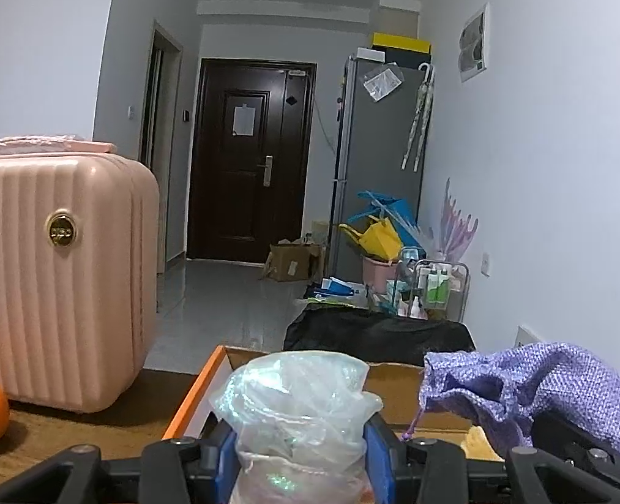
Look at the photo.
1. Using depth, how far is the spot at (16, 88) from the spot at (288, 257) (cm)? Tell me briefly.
The distance from the spot at (16, 88) to the spot at (288, 257) is 269.8 cm.
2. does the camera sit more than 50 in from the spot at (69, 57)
yes
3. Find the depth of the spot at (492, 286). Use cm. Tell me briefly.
Looking through the camera, the spot at (492, 286) is about 166.6 cm away.
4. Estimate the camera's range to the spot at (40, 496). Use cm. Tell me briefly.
The camera sees the spot at (40, 496) at a depth of 7.1 cm.
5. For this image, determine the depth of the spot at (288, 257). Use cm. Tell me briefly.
The camera is separated from the spot at (288, 257) by 414.7 cm.
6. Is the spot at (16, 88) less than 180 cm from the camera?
no
